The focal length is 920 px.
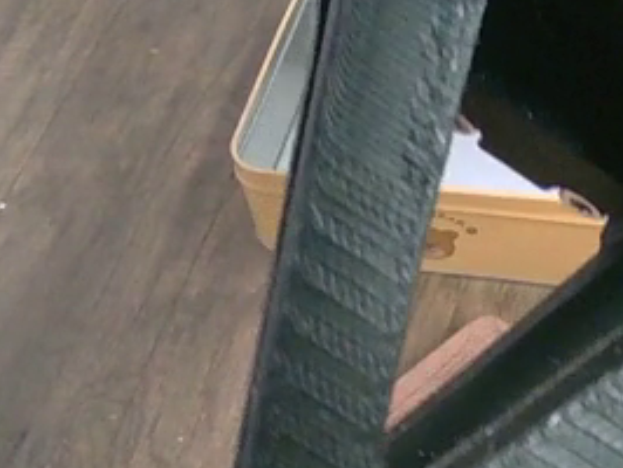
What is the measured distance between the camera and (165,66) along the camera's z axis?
558mm

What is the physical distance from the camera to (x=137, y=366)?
42.1 centimetres

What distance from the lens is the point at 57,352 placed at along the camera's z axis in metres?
0.434

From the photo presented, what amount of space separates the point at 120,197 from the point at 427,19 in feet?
1.453

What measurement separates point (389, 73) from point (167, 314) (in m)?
0.382

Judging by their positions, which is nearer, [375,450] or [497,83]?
[375,450]

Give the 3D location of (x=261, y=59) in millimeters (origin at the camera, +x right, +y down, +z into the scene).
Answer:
(-29, -100, 546)

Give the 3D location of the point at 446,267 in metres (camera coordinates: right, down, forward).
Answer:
(0.062, 0.016, 0.420)

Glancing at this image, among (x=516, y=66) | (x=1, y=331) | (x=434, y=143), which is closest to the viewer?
(x=434, y=143)

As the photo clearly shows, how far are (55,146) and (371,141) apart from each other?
48.9 centimetres

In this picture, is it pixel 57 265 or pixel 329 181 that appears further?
pixel 57 265

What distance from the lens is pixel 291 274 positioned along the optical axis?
68mm

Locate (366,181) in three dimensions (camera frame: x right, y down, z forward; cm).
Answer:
(0.4, -0.4, 6.7)

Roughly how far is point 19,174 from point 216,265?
14.3 cm

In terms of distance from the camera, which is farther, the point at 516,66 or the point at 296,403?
the point at 516,66

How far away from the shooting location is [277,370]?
0.223ft

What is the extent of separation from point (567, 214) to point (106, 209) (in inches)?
9.56

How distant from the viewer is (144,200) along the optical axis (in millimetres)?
490

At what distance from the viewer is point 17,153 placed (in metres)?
0.531

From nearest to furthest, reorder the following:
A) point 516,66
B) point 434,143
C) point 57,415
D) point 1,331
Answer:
1. point 434,143
2. point 516,66
3. point 57,415
4. point 1,331

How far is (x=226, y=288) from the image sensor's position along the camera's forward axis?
1.446 ft

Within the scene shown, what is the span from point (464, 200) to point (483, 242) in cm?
2.8

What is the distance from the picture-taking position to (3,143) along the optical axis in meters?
0.540
